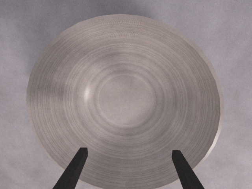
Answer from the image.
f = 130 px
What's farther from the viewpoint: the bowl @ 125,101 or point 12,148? point 12,148
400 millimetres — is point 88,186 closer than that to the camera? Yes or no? yes
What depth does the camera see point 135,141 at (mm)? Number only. 192
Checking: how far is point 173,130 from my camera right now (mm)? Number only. 169
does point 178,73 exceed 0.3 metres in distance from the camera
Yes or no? no
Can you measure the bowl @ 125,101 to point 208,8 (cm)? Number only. 15.1
